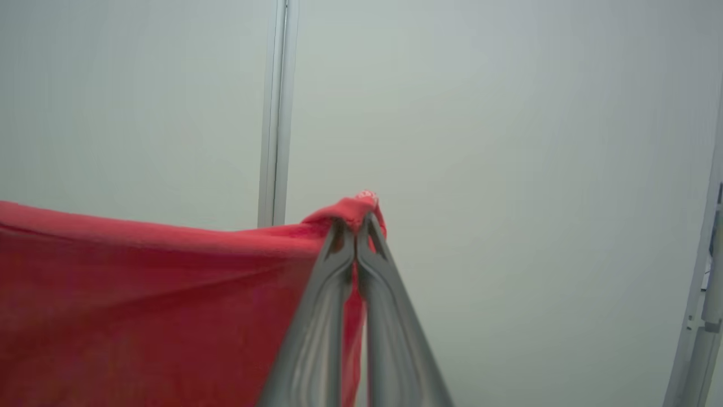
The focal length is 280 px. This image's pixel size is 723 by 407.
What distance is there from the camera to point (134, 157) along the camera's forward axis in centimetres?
70.1

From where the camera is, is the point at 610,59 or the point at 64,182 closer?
the point at 610,59

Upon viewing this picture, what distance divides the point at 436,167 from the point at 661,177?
0.539 metres

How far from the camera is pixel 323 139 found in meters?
0.681

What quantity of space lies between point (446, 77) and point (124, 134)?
82.3 cm

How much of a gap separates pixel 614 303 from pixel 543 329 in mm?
184

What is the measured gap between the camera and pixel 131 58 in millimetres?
685

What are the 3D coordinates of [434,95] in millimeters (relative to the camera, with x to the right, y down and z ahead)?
(175, -249, 656)

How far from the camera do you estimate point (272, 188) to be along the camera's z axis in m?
0.693

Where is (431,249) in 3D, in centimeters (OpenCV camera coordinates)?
(17.2, 11.8, 67.7)

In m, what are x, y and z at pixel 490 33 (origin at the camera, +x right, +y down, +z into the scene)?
(0.302, -0.391, 0.639)

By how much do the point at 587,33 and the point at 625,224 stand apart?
1.509ft

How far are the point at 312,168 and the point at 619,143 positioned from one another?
2.412 feet

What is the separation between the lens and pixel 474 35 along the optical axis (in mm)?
641

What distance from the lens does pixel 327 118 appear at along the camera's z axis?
0.677 m

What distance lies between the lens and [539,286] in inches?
26.18

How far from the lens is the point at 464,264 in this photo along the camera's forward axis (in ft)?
2.211

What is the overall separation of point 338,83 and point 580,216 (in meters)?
0.663

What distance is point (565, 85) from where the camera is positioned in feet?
2.086
